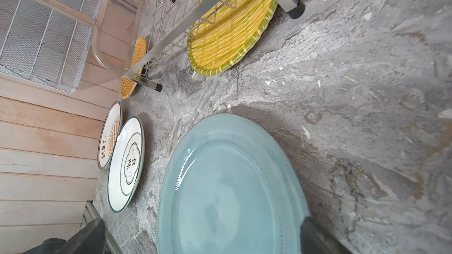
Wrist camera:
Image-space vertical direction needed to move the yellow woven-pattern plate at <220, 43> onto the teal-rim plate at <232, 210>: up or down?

Down.

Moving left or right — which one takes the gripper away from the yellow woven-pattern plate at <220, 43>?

Left.

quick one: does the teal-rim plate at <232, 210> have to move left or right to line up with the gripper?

Left.

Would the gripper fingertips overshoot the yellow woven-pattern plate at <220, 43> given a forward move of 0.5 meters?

Yep.

